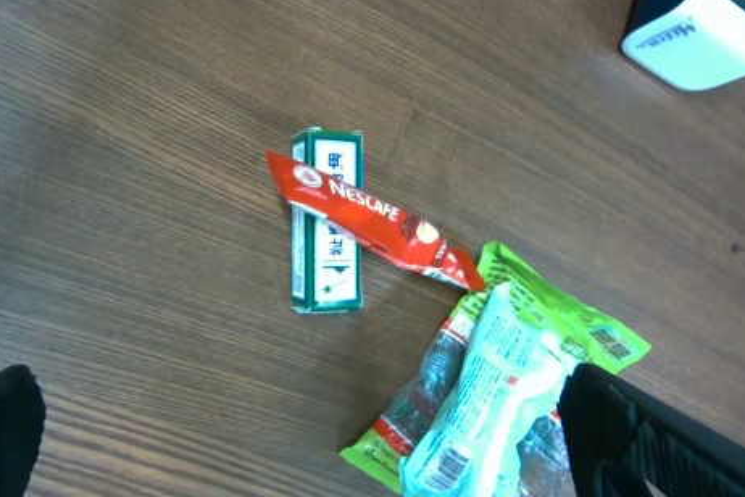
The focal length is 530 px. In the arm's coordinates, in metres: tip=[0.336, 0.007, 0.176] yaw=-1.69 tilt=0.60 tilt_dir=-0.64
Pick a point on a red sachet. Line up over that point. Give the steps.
Red sachet: pixel (387, 229)
Spot straight below the gripper: (184, 290)
Gap right in the picture ≈ 0.103 m
Gap up in the picture ≈ 0.033 m
Picture right, in the arm's axes = (cos(yaw), sin(yaw)) = (cos(-1.69), sin(-1.69)) = (-0.119, -0.993)
Picture up, in the arm's axes = (-sin(yaw), cos(yaw)) = (0.993, -0.119)
Move = gap right × picture right + gap up × picture up = 0.103 × (-0.119, -0.993) + 0.033 × (0.993, -0.119) = (0.021, -0.106) m
Goal = tip + move = (0.336, 0.007) + (0.021, -0.106) = (0.357, -0.099) m
Length of the move = √(0.021² + (-0.106)²) = 0.108 m
Lined up already (within 0.02 m)? 0.108 ≥ 0.02, so no
